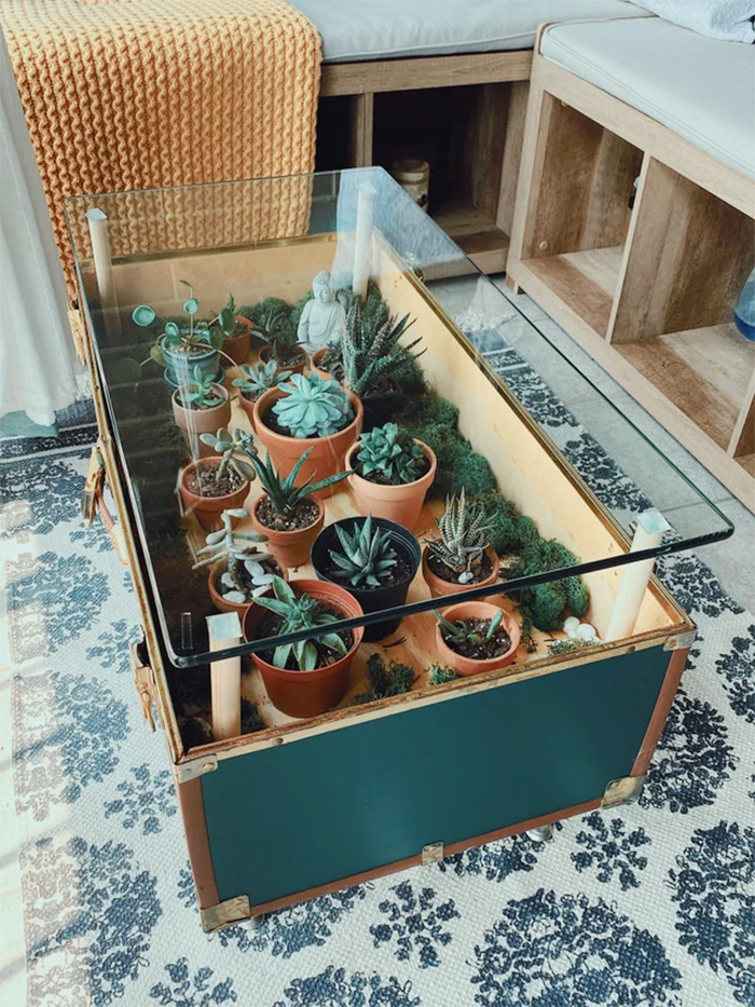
Q: How wide is the terracotta pot located at (319, 679), so I know how far to open the claw?
a) 0.03 meters
b) 0.11 meters
c) 0.05 meters
d) 0.23 meters
A: b
Q: Teleop here, how wide is the echeveria rosette located at (313, 407) so I can set the jaws?
a) 0.09 meters
b) 0.13 meters
A: a
Q: 0.2 meters wide hole, the glass table top pass or not
a) Yes
b) No
A: b
Q: The black plastic pot located at (378, 593): how wide?
a) 0.06 meters
b) 0.24 meters
c) 0.03 meters
d) 0.12 meters
A: d
